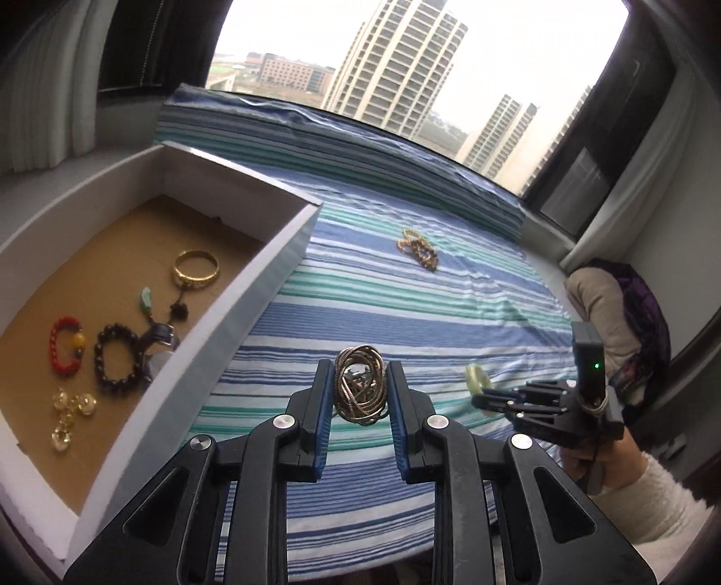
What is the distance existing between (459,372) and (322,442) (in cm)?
36.3

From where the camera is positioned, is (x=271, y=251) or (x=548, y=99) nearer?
(x=271, y=251)

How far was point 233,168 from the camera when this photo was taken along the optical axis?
0.337 metres

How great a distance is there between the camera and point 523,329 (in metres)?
0.549

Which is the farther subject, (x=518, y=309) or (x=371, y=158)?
(x=371, y=158)

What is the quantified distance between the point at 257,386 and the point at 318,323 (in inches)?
4.70

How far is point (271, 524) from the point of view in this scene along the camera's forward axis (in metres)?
0.040

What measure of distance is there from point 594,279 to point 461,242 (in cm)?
63.9

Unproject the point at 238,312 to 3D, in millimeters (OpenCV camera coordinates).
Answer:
(-105, 13, 230)

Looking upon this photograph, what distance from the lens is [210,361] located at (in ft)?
0.667

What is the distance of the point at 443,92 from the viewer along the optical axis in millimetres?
682

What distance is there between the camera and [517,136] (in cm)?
80.9

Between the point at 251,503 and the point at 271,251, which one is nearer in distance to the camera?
the point at 251,503

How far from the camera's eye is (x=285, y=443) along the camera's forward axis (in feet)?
0.236

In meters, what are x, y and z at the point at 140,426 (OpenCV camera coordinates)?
(-0.134, 0.079, 0.119)

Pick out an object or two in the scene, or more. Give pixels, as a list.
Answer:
- coiled gold chain (359,389)

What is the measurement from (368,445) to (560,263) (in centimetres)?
133.3

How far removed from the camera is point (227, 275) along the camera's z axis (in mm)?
339
